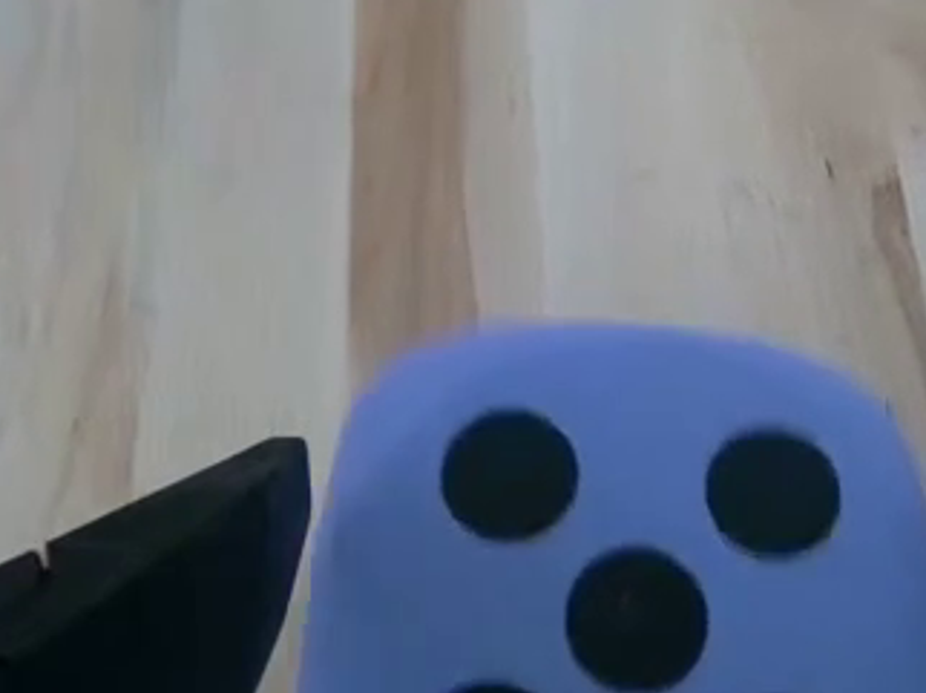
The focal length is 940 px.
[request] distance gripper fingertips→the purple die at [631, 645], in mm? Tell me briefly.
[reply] Estimated at 20mm.
